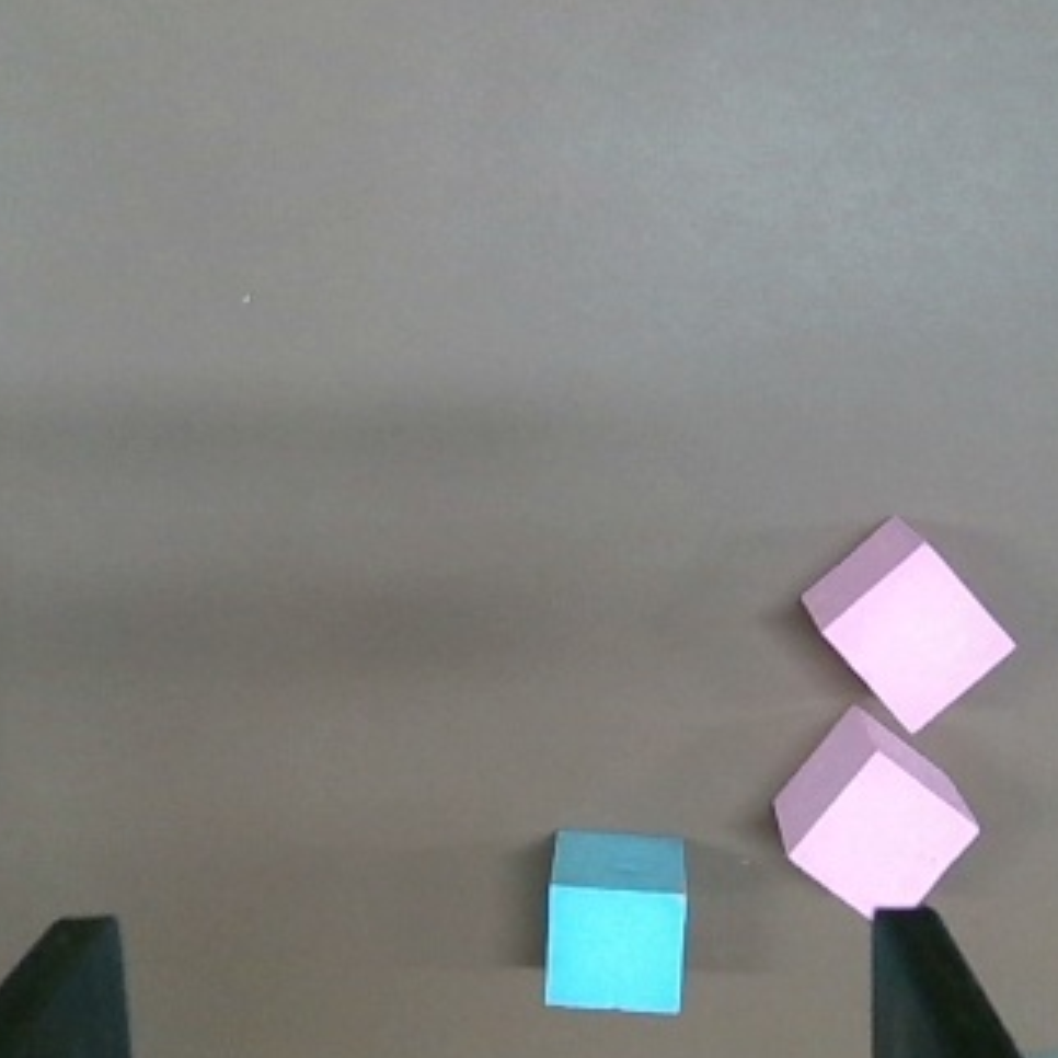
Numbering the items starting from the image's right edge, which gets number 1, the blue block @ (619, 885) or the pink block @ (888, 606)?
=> The pink block
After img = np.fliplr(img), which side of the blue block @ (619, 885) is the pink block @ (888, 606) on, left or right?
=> Left
